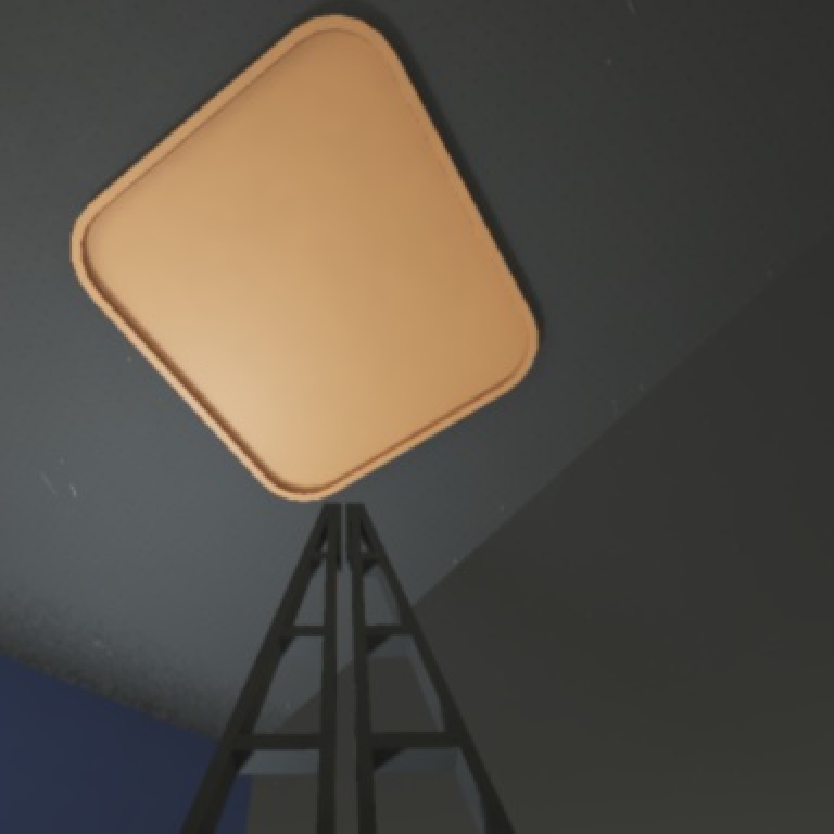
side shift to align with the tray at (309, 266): Left: 0.025 m.
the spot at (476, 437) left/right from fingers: Right: 0.125 m.
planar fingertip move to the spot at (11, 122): Left: 0.226 m, up: 0.113 m.
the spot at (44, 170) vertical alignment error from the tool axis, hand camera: Up: 0.084 m.
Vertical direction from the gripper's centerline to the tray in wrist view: Up.
